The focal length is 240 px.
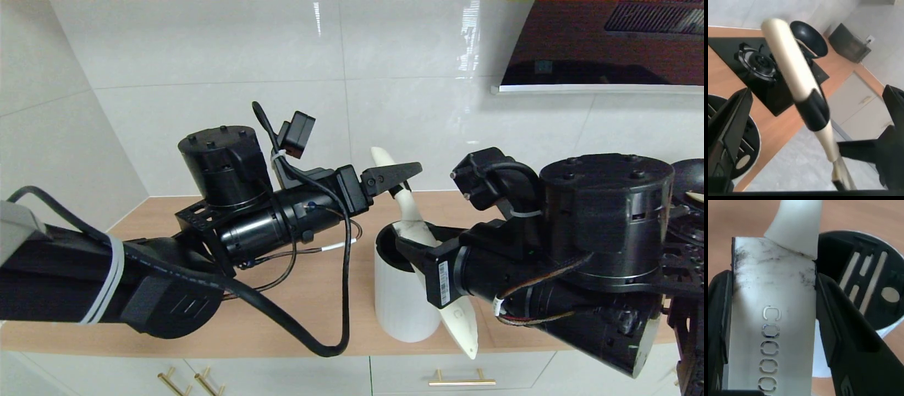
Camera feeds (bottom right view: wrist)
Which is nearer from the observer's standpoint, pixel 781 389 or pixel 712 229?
pixel 781 389

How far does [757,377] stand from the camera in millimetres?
124

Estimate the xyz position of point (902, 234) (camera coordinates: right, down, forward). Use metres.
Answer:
(0.237, -0.161, 0.644)

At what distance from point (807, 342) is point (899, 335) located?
413 mm

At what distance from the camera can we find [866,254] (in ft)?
1.07

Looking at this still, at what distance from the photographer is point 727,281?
0.12 m

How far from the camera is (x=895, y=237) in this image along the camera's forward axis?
2.086 feet

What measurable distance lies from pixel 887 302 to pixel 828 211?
0.45m

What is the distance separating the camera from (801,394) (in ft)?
0.43

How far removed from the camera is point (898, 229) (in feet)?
2.14

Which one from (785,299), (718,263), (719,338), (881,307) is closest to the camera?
(719,338)

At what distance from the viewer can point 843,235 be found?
0.33m

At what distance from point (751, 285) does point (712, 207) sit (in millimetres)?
641

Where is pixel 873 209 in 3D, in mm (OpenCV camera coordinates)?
(182, -246, 692)

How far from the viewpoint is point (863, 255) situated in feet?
1.07

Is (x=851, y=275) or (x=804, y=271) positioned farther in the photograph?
(x=851, y=275)

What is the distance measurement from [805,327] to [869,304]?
6.93 inches

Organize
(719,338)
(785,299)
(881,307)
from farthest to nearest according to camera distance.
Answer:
(881,307) → (785,299) → (719,338)

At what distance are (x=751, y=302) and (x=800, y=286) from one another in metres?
0.03

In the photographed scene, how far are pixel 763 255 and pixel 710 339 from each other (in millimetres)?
56

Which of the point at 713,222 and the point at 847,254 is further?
the point at 713,222

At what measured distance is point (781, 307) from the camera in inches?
4.91

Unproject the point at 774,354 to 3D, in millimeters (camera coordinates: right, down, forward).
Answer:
(-17, 30, 126)
